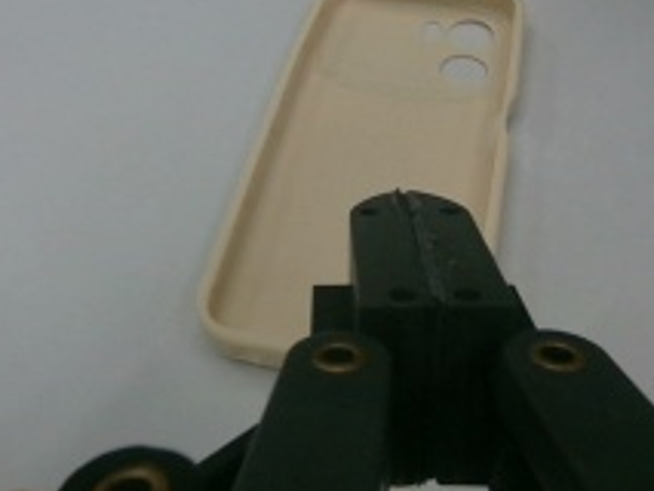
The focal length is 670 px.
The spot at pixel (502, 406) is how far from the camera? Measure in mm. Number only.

67

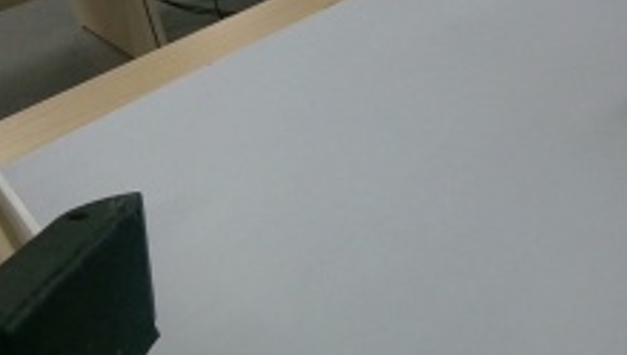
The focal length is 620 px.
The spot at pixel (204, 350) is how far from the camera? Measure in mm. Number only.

262

